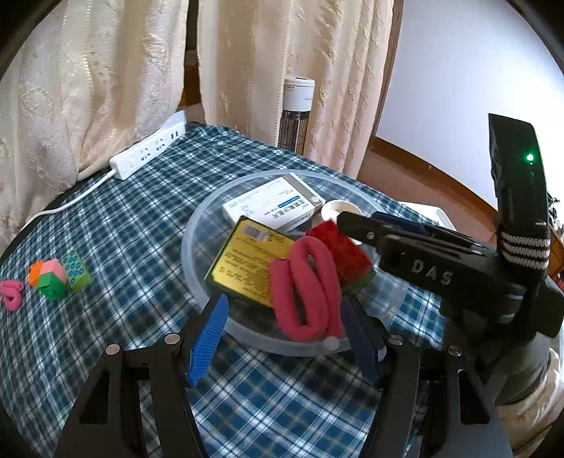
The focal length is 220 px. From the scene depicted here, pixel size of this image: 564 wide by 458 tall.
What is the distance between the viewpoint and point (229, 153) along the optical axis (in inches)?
14.36

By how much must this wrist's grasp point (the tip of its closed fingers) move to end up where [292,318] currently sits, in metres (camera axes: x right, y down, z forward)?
(0.007, 0.020, 0.010)

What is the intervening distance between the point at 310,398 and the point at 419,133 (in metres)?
2.54

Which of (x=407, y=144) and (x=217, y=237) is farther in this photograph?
(x=407, y=144)

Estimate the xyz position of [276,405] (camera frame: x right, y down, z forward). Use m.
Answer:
(-0.005, 0.126, 0.129)

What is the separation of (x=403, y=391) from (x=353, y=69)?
3.928ft

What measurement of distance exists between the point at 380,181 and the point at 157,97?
1.84 m

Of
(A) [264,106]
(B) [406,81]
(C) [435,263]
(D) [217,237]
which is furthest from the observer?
(B) [406,81]

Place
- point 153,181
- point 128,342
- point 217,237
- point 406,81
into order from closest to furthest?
point 128,342 < point 217,237 < point 153,181 < point 406,81

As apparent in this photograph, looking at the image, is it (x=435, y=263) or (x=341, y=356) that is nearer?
(x=435, y=263)

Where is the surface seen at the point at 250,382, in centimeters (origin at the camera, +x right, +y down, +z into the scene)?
(-2.5, 11.0, 14.0)

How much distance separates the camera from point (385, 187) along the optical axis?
5.522 feet

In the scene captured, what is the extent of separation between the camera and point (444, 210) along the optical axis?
1611 mm

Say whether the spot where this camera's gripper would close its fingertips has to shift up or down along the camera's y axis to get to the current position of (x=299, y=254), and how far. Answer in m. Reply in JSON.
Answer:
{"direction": "up", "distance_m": 0.023}

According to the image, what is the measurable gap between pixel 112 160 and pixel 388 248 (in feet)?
1.37

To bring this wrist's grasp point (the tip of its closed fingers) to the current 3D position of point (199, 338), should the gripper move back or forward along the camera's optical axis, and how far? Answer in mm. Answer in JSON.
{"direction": "back", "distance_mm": 55}

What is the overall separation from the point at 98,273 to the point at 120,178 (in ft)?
0.66

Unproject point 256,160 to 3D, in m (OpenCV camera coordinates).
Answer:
(-0.045, -0.134, 0.351)

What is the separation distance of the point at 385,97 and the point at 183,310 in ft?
8.38

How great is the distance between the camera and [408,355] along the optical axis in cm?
6.0

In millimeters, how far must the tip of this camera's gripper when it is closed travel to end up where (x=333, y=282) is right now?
44

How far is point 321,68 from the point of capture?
0.61 meters

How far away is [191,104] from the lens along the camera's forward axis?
0.45m

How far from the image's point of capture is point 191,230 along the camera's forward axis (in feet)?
0.64

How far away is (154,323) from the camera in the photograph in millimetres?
161

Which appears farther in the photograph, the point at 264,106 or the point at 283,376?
the point at 264,106

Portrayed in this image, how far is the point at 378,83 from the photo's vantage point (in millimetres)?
960
